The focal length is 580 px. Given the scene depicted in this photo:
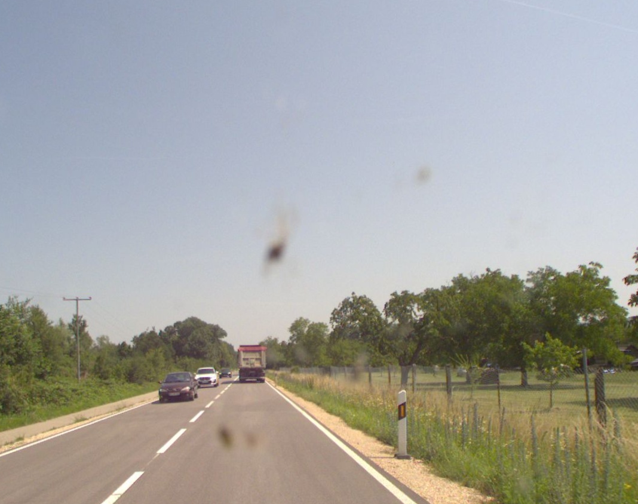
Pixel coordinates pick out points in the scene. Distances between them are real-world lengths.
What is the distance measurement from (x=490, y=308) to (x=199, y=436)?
35514 mm

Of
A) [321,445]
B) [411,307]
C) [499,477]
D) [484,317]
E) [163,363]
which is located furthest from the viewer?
[163,363]

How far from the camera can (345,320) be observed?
144 feet

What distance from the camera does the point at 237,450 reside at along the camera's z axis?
33.3 ft

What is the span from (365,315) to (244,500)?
36200 millimetres

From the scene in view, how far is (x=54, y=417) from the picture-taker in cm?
2239

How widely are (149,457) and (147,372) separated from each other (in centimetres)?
4238

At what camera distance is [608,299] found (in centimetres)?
4127

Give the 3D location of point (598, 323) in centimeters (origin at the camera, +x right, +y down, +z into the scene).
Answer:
(1838, 507, 4169)

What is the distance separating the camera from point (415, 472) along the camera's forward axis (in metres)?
8.23

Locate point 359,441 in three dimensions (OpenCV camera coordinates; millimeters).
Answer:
(818, 3877, 11819)

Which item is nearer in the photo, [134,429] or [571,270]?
[134,429]

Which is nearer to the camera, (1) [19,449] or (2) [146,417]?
(1) [19,449]

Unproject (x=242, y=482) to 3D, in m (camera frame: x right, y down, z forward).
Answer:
(-1.02, 3.01, 7.26)

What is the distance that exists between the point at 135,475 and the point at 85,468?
4.31 feet

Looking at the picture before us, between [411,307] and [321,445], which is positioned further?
[411,307]

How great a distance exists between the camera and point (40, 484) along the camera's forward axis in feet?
23.5

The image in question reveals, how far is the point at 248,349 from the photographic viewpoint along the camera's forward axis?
52842 mm

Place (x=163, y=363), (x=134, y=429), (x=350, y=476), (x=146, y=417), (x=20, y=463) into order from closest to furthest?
(x=350, y=476), (x=20, y=463), (x=134, y=429), (x=146, y=417), (x=163, y=363)

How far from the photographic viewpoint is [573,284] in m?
41.9

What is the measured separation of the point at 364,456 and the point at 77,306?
74767 millimetres

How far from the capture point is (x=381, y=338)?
136 ft

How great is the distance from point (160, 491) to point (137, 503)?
63 cm
